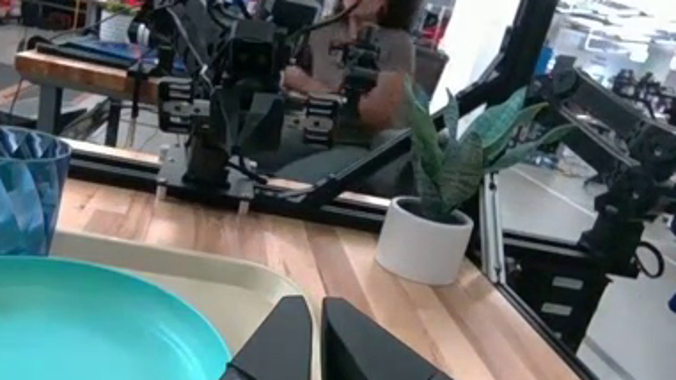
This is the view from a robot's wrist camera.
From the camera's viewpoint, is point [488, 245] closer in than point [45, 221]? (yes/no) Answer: no
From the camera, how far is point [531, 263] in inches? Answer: 33.2
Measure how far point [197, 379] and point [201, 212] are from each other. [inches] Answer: 13.5
